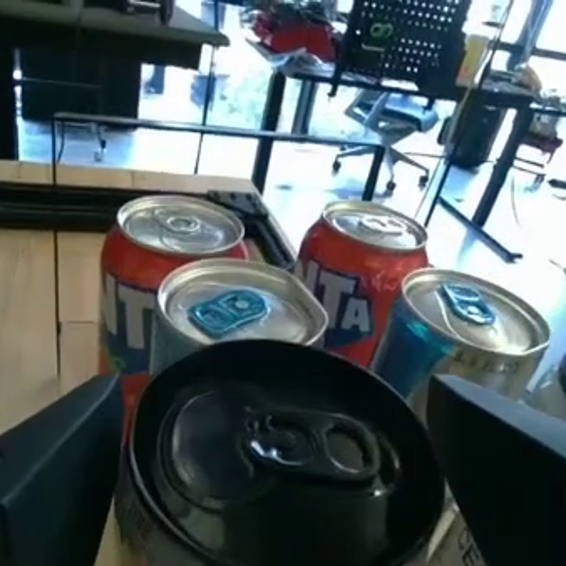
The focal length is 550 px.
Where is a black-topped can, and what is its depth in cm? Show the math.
Location: (282, 491)
Edges: (121, 471), (437, 471)
Apparent span = 437 - 121 = 316 px
Real span ≈ 5.3 cm
Depth = focal length · real span / apparent span = 550 · 5.3 / 316 = 9.2 cm
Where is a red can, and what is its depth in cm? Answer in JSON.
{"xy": [364, 243], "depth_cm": 25.3}
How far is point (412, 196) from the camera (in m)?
3.384
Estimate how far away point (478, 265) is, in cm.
278.5
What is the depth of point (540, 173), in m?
3.743
